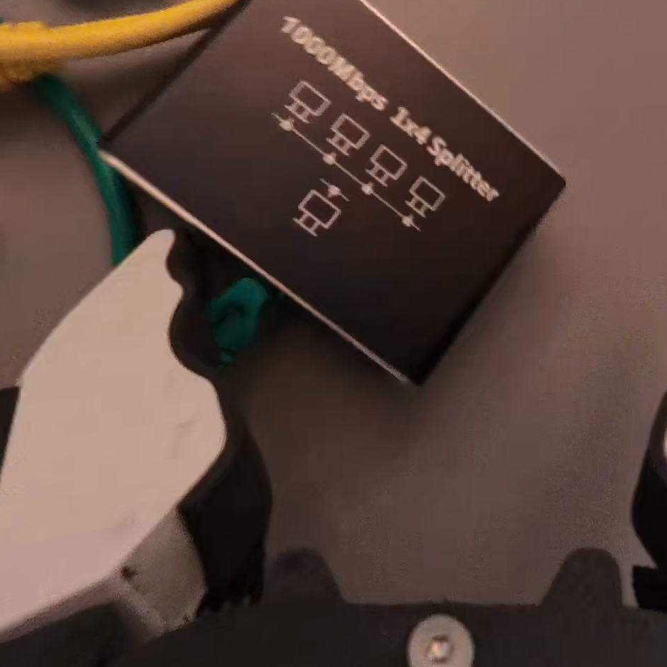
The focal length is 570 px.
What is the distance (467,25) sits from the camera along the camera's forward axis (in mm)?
148

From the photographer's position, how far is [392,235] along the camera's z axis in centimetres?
12.4

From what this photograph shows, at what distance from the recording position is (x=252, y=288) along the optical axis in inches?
5.69

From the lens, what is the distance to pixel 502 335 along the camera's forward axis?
0.155m

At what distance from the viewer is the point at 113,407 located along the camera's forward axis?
0.293 feet

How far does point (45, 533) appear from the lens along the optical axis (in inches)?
2.97

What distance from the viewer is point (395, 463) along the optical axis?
0.511ft

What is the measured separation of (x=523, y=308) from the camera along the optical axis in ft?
0.507

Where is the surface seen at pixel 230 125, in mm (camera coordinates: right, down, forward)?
(-20, -45, 122)

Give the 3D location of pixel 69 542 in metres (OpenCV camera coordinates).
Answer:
(-0.027, 0.022, 0.074)

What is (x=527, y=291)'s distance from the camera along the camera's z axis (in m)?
0.154
